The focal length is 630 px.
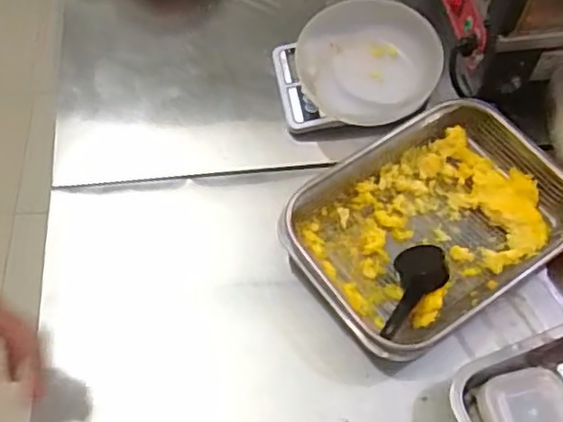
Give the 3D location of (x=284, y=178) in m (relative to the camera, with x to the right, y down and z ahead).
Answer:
(0.003, -0.040, 0.783)

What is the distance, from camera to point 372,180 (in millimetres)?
750

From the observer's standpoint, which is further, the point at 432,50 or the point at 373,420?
the point at 432,50

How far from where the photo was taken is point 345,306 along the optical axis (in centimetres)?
65.4

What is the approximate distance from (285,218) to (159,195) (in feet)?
0.657

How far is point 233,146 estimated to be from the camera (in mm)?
815

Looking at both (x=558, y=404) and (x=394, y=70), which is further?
(x=394, y=70)

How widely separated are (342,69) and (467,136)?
0.177 meters

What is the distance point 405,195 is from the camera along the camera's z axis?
753 millimetres

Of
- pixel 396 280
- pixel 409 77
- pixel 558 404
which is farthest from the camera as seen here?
pixel 409 77

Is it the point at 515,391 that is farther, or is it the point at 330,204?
the point at 330,204

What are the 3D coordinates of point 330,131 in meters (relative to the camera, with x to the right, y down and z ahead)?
(0.062, -0.102, 0.811)

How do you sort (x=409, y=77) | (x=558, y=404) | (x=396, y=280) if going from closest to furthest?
(x=558, y=404)
(x=396, y=280)
(x=409, y=77)

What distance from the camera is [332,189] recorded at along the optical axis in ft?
2.425

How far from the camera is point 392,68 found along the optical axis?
2.603 ft

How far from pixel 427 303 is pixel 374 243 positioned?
0.308 ft

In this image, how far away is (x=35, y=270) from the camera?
5.351 feet

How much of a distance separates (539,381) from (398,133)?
0.993 feet

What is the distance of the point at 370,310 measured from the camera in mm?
683

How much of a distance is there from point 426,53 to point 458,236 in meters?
0.225

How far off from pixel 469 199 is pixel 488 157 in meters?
0.062

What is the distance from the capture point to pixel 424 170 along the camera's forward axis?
0.763m

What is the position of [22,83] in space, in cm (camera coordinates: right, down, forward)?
(-94.6, -46.5, 226.8)
